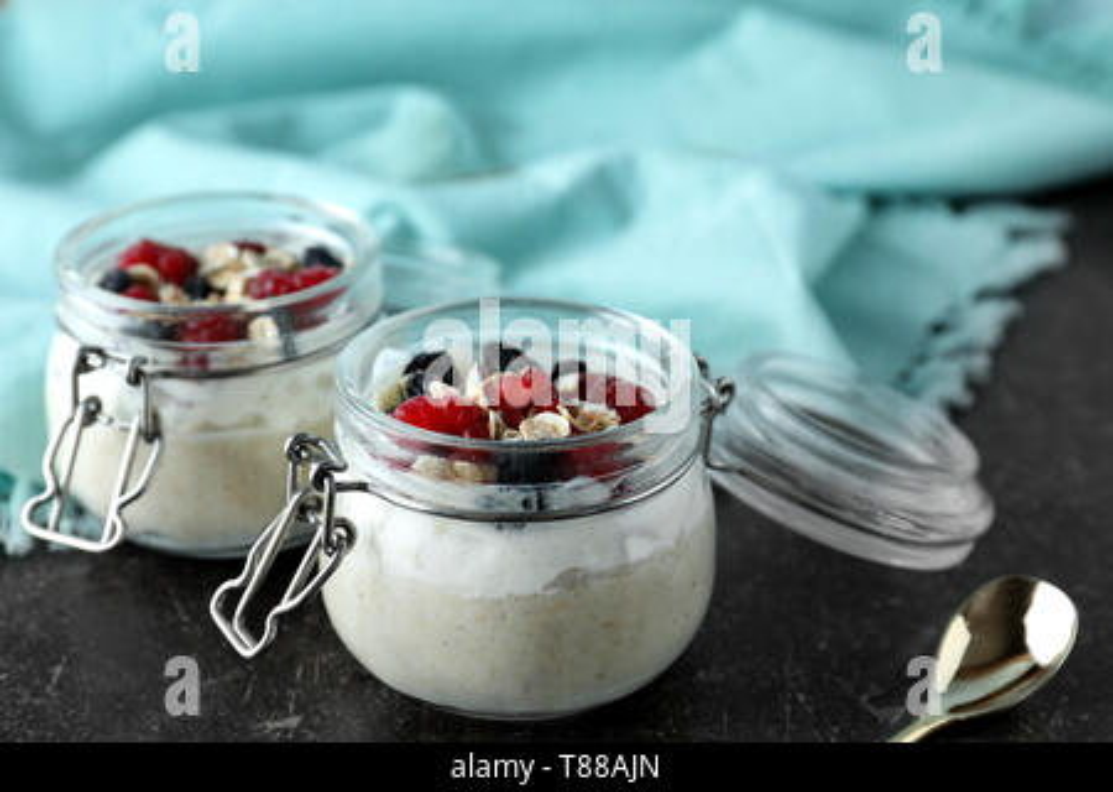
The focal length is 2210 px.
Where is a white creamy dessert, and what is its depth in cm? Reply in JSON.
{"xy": [498, 565], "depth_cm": 45.6}
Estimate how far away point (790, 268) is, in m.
0.662
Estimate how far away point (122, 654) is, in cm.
50.7
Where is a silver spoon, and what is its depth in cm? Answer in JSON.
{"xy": [997, 652], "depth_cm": 49.9}
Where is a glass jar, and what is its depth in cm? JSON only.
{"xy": [582, 508], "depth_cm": 45.7}
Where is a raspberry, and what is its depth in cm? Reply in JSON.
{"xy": [446, 417], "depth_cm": 47.0}
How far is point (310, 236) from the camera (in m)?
0.575
